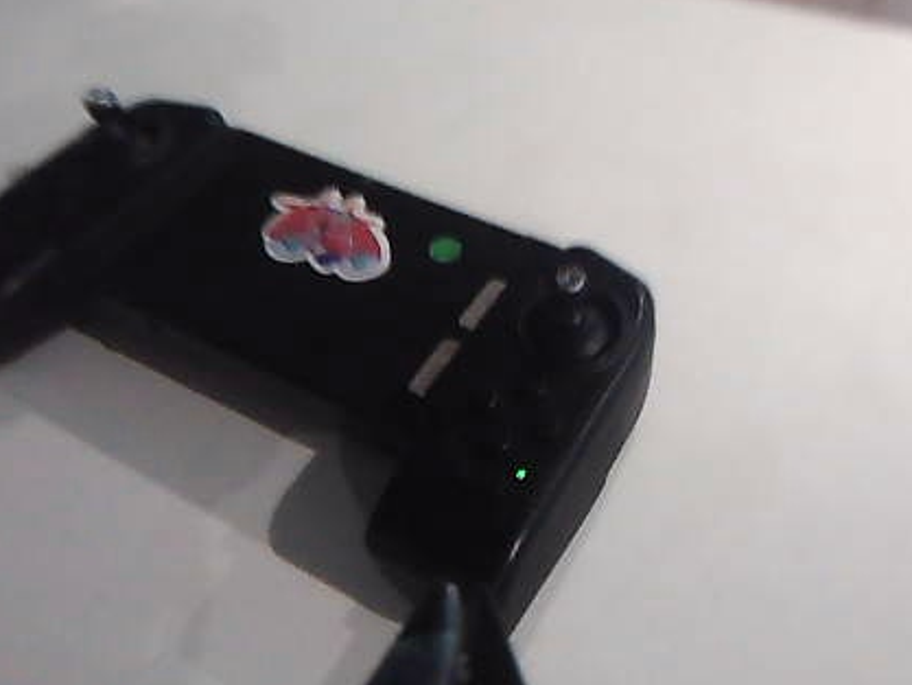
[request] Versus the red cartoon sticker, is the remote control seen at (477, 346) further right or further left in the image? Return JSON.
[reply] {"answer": "right"}
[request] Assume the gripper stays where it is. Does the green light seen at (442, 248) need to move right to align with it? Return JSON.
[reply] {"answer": true}
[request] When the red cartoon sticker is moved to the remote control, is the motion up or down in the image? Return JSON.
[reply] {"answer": "down"}
